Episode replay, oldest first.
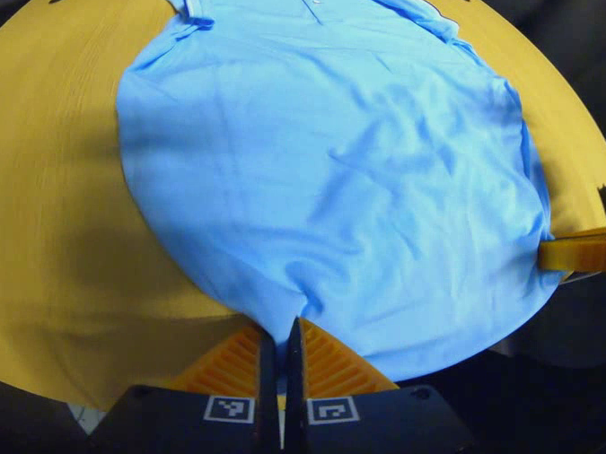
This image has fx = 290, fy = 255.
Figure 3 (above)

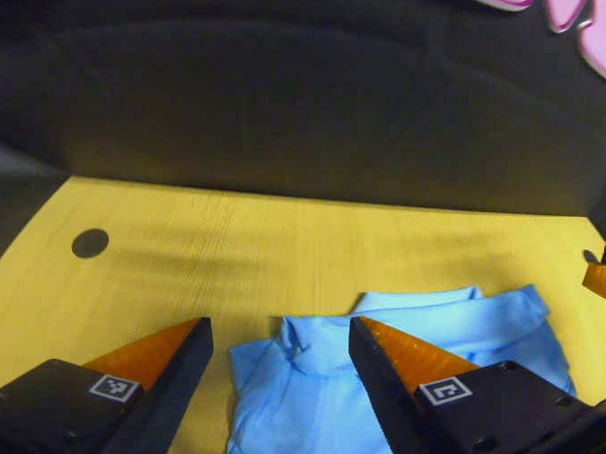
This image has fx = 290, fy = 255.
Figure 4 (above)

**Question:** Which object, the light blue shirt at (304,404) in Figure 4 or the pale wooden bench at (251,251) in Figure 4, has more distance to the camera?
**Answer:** pale wooden bench

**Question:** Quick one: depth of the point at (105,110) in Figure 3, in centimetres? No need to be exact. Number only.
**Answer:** 16

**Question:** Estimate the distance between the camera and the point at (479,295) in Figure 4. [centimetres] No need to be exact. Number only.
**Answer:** 29

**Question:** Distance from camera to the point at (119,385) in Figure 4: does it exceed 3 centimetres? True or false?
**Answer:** true

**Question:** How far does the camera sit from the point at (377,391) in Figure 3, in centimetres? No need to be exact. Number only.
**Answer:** 8

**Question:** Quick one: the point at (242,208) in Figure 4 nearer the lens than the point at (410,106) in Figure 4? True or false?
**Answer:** false

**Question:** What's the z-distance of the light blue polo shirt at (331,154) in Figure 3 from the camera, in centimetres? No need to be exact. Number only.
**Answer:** 19

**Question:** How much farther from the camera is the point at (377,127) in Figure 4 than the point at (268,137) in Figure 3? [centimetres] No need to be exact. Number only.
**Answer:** 7

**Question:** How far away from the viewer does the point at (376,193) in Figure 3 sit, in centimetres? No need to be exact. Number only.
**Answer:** 18

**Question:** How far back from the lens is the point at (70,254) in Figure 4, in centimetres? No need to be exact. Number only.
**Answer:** 27

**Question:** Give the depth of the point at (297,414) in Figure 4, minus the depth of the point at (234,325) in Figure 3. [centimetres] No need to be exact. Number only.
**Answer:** 4

